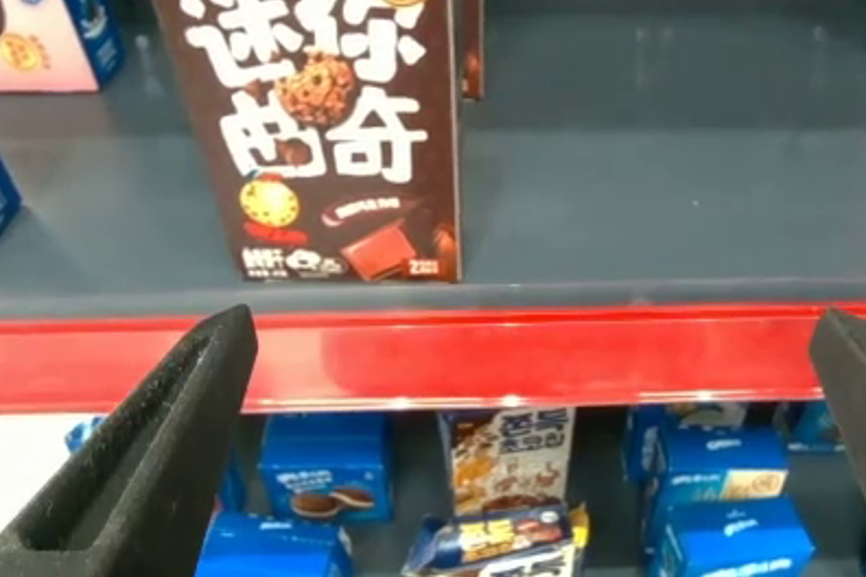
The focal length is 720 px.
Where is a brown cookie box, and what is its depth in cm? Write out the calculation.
Position in the image: (335, 123)
Edge pixels: (193, 125), (455, 125)
Apparent size = 455 - 193 = 262 px
True size ~ 9.8 cm
Depth = focal length * true size / apparent size = 720 * 9.8 / 262 = 26.9 cm
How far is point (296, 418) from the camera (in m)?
0.68
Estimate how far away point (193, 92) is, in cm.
25.6
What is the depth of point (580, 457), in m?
0.73
